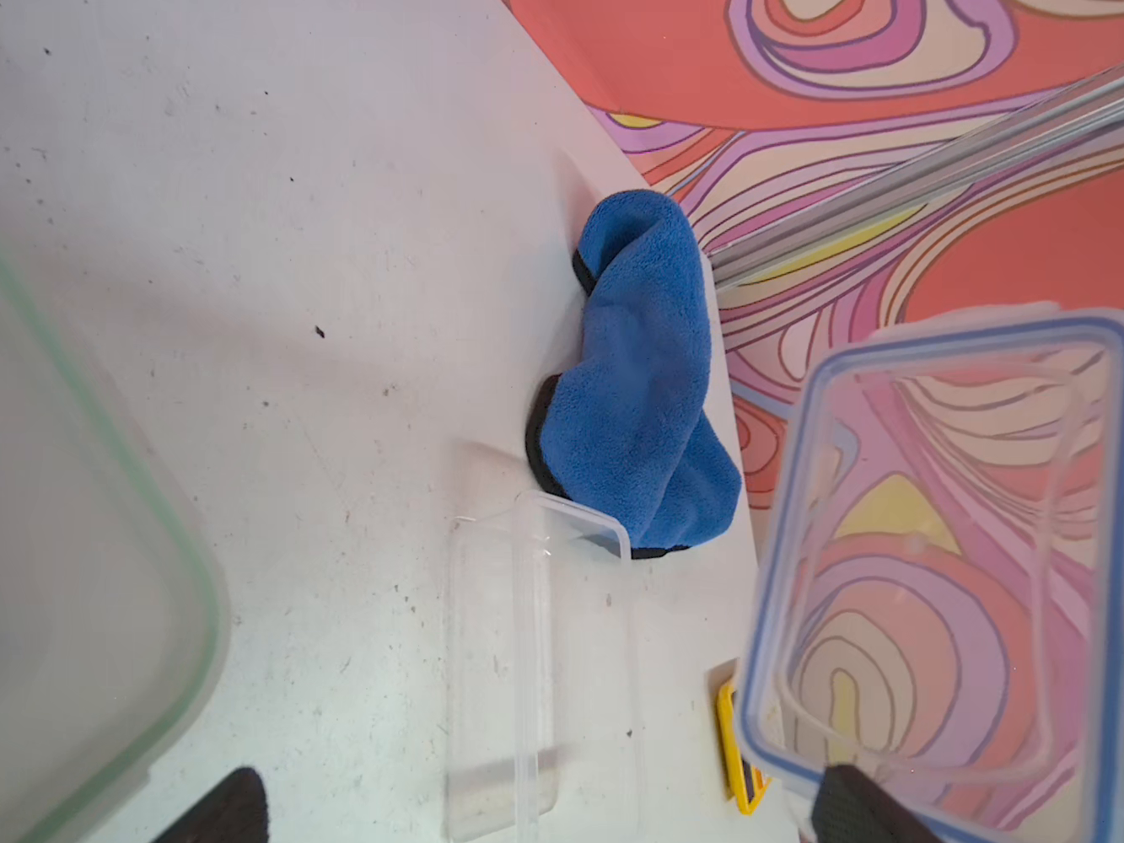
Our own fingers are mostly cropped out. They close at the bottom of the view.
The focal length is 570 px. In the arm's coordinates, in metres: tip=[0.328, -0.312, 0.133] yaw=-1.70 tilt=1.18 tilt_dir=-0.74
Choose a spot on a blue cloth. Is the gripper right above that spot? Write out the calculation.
Blue cloth: at (640, 396)
Spot straight below the gripper: (203, 776)
Gap right in the image ≈ 0.211 m
Gap up in the image ≈ 0.199 m
Image right, in the arm's axes = (cos(yaw), sin(yaw)) = (cos(-1.70), sin(-1.70)) = (-0.129, -0.992)
Image up, in the arm's axes = (-sin(yaw), cos(yaw)) = (0.992, -0.129)
Move = gap right * image right + gap up * image up = 0.211 * (-0.129, -0.992) + 0.199 * (0.992, -0.129) = (0.170, -0.235) m
Target = tip + move = (0.328, -0.312) + (0.170, -0.235) = (0.498, -0.547) m
Distance to move = sqrt(0.170^2 + (-0.235)^2) = 0.290 m
Lined up (within 0.02 m)? 0.290 >= 0.02, so no
